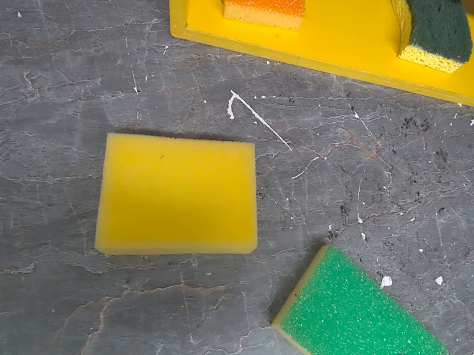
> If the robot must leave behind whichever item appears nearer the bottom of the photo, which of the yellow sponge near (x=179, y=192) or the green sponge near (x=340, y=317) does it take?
the yellow sponge
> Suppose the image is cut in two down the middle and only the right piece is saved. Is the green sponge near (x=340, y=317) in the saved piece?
yes
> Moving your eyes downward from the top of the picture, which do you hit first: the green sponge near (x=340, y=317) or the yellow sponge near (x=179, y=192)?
the yellow sponge
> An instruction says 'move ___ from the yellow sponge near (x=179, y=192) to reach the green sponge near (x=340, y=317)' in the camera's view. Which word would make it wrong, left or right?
left
